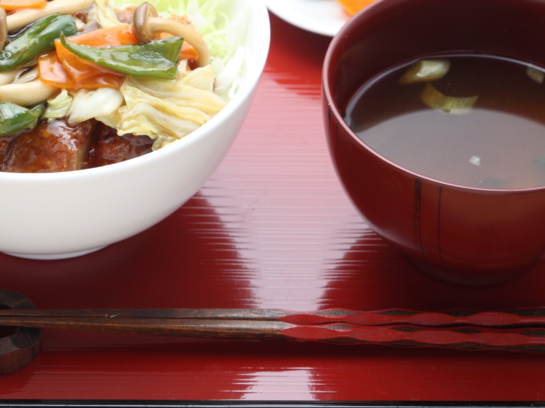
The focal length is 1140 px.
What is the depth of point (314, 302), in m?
0.433
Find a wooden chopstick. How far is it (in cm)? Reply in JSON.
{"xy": [298, 334], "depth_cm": 40.7}
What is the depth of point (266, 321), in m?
0.411
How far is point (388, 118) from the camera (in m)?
0.446
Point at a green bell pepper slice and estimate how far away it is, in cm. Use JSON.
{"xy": [134, 57], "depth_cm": 42.3}
